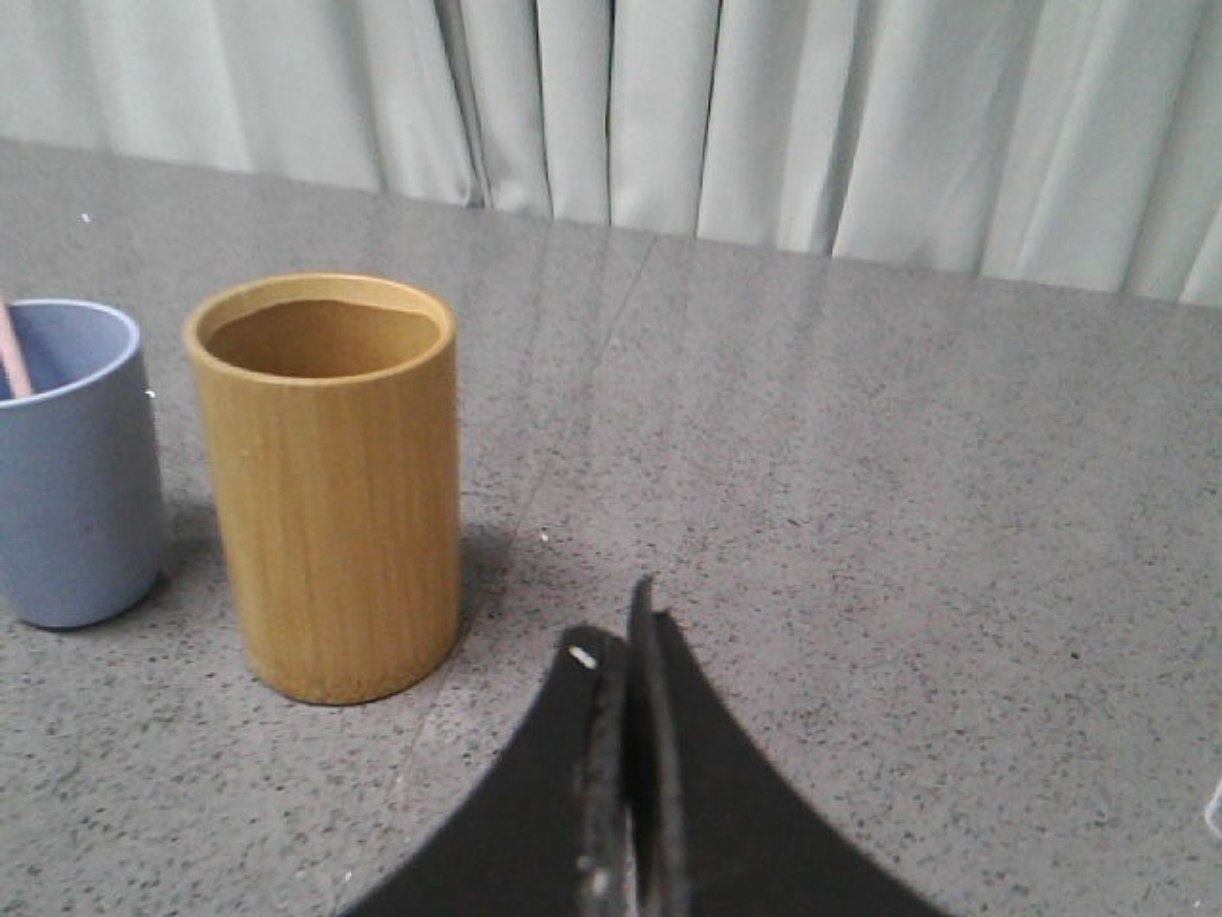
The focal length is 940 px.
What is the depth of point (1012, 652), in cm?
37.9
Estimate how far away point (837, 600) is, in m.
0.398
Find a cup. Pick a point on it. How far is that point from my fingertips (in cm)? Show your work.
Where the fingertips would meet: pixel (628, 694), depth ~ 11.7 cm
Cup: pixel (350, 358), depth ~ 34.3 cm
Forward = object depth - fingertip depth = 34.3 - 11.7 = 22.6 cm
Right of the fingertips ~ -9.6 cm
Down from the fingertips ~ -6.0 cm
Straight-line distance = sqrt(forward**2 + right**2 + down**2) = sqrt(22.6**2 + (-9.6)**2 + (-6.0)**2) = 25.3 cm
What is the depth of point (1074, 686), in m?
0.365
